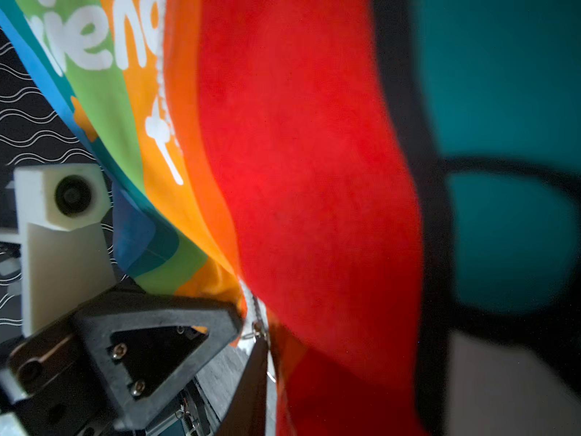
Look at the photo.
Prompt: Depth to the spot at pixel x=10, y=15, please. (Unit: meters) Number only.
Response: 0.118

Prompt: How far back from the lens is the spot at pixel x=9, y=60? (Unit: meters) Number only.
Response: 0.449

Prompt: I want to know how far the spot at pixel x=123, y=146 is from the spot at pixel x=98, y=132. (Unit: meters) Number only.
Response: 0.021

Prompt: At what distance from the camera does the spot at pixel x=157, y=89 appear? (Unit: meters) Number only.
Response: 0.084

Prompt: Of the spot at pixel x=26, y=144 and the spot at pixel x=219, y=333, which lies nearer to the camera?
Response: spot at pixel x=219, y=333

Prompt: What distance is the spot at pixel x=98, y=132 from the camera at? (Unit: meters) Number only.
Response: 0.117

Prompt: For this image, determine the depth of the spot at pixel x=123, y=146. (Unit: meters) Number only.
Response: 0.111

